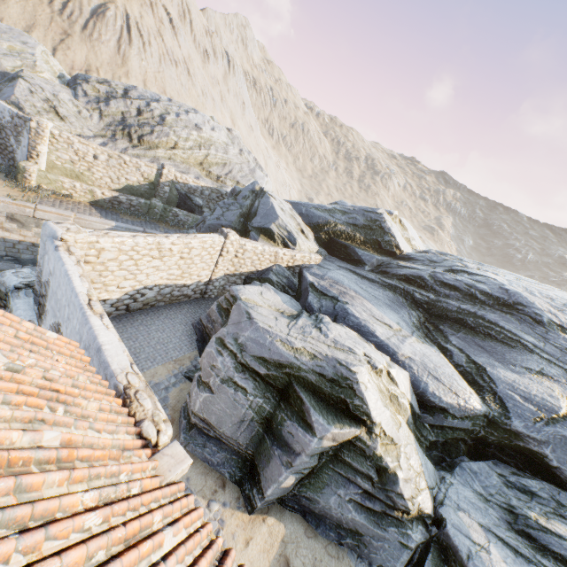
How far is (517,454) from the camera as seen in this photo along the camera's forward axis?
865 centimetres

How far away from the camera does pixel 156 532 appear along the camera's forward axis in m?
2.49

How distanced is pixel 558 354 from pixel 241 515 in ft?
41.2

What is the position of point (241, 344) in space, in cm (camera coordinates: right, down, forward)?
(-106, 153, 717)

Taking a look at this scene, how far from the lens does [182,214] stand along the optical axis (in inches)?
732

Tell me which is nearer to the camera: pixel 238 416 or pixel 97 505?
pixel 97 505

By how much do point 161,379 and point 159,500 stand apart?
5.82 meters

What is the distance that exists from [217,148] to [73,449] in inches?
1049

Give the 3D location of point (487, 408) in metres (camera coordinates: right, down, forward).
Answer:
(6.11, 3.75, 8.48)

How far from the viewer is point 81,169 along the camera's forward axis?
15508 millimetres

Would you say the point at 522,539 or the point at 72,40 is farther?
the point at 72,40

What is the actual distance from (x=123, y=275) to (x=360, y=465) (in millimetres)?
8482

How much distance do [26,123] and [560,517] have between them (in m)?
24.7

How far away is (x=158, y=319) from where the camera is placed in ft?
34.0

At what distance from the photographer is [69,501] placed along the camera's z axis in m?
2.03

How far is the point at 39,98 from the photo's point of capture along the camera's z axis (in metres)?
17.7

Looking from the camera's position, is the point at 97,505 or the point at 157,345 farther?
the point at 157,345

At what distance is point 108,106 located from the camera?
21.0m

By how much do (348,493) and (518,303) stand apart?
11498 millimetres

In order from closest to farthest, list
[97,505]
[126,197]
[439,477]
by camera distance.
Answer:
[97,505], [439,477], [126,197]

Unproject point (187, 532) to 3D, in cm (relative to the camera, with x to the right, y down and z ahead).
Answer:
(-100, 259, 295)

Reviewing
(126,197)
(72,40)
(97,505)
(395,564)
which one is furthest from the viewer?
(72,40)

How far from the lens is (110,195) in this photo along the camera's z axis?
52.9 feet
